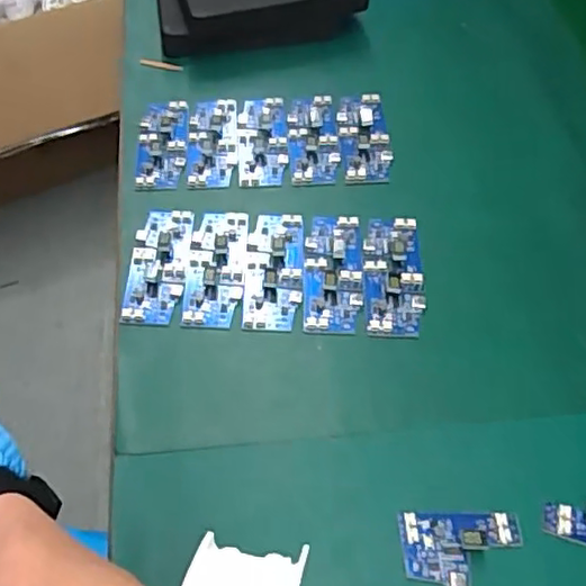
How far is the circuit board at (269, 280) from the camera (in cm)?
44.6
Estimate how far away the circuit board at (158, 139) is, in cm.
52.0
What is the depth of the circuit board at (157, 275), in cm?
45.2
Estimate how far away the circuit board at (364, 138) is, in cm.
51.4
